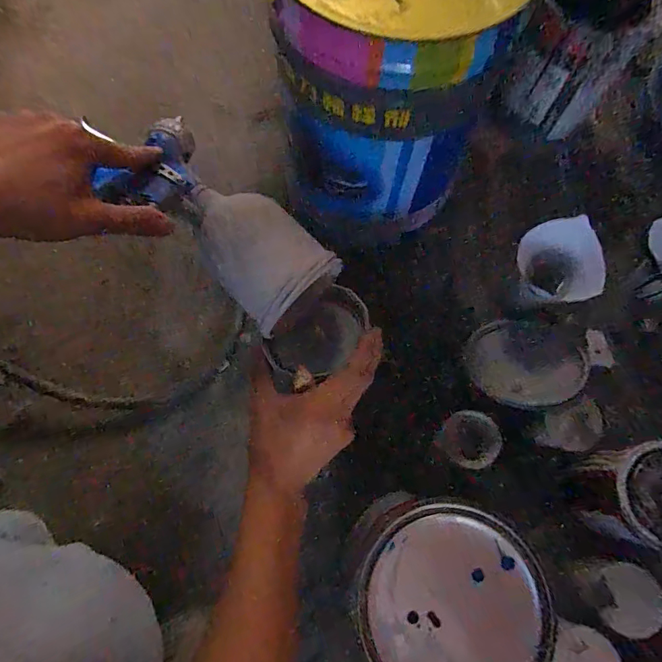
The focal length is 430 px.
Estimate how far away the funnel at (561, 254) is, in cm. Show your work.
Endpoints: (516, 259), (604, 259)
Actual span ≈ 11.8 cm
Apparent span = 604 - 516 = 88 px
Depth = focal length × actual span / apparent span = 430 × 11.8 / 88 = 57.7 cm
